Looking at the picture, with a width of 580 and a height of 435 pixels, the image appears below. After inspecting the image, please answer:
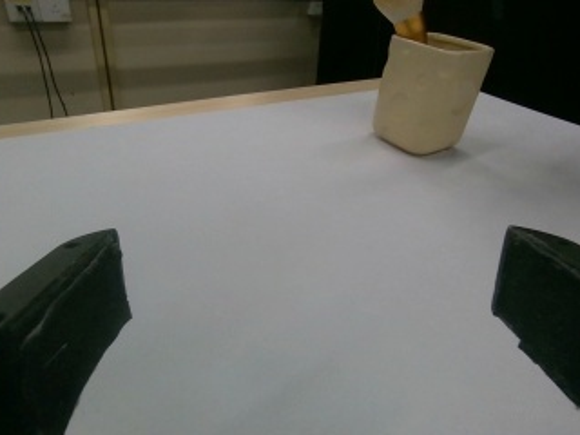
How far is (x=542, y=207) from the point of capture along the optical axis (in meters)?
0.367

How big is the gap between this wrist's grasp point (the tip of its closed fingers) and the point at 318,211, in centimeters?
20.8

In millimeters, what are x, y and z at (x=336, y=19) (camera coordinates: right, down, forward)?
(152, -660, 1312)

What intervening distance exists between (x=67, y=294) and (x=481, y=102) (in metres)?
0.672

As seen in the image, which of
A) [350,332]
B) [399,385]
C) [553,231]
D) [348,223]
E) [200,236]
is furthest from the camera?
[553,231]

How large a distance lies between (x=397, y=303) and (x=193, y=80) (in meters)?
1.535

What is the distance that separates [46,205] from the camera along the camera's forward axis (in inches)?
11.26

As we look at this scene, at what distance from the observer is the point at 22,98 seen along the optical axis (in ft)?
4.070

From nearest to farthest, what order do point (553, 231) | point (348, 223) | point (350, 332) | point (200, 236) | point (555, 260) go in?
point (555, 260)
point (350, 332)
point (200, 236)
point (348, 223)
point (553, 231)

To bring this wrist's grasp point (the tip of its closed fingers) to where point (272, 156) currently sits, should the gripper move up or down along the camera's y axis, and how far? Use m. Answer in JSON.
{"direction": "up", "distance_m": 0.068}

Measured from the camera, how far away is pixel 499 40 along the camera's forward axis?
2.949 ft

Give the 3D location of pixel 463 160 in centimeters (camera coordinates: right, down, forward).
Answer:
(18.6, -6.2, 43.3)

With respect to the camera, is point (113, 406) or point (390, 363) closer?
point (113, 406)

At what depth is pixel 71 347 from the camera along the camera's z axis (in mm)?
68

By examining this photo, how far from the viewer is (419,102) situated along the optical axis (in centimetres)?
39.8

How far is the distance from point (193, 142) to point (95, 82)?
1205 millimetres

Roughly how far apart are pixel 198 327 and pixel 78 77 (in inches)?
55.60

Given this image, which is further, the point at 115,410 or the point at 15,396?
the point at 115,410

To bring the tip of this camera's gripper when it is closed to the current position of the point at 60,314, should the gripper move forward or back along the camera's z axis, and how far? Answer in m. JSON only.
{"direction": "back", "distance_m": 0.049}

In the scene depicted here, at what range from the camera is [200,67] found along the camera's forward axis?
5.126 ft

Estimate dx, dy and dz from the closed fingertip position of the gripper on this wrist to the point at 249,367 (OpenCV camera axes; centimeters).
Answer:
(-2.5, 6.8, 8.3)

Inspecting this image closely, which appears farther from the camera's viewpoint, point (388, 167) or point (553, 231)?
point (388, 167)

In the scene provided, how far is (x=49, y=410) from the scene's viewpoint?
0.062 m

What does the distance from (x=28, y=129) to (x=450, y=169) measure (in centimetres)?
46.7

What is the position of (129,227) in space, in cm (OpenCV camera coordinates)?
(-11.6, 0.7, 27.8)

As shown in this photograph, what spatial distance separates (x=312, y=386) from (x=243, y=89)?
1.680m

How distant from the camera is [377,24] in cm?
115.3
